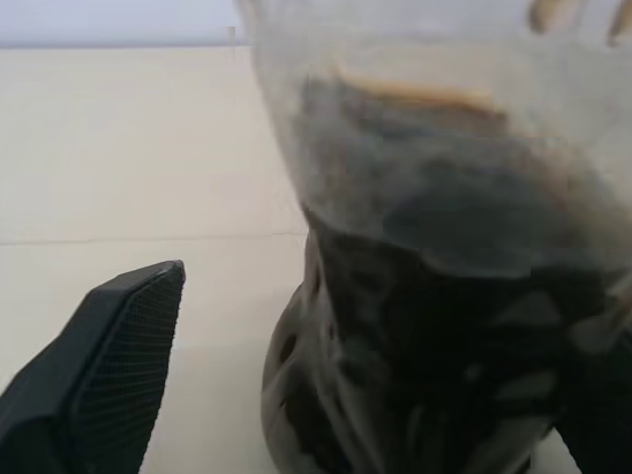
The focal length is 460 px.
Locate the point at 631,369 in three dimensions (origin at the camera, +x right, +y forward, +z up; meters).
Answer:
(0.046, 0.067, -0.019)

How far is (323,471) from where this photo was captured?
0.252 ft

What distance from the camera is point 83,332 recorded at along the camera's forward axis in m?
0.066

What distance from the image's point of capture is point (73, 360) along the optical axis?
6.2cm

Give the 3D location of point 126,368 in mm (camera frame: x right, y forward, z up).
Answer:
(-29, 70, -20)

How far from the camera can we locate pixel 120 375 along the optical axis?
0.068 m

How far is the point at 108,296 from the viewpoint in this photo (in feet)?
0.240

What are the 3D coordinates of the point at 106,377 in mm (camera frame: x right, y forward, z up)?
(-30, 64, -20)

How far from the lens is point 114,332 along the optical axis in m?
0.067

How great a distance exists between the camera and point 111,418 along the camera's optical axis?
0.065 meters

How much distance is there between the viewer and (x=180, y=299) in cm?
9.5

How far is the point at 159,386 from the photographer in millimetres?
82
